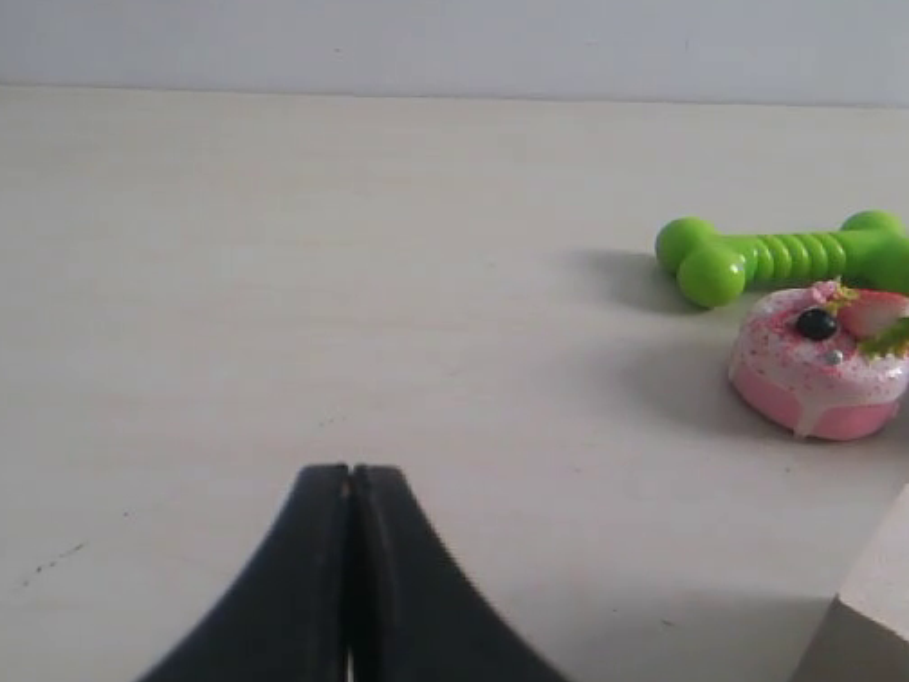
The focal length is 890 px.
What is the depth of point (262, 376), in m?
0.406
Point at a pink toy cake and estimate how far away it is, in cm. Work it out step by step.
Position in the image: (825, 361)
Edge pixels: (794, 432), (851, 291)
Apparent span = √((851 - 794)² + (432 - 291)²) = 152 px
Physical span ≈ 6.2 cm
Distance from the camera = focal length · physical span / apparent span = 890 · 6.2 / 152 = 36.3 cm
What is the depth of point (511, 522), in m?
0.339
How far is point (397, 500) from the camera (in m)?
0.104
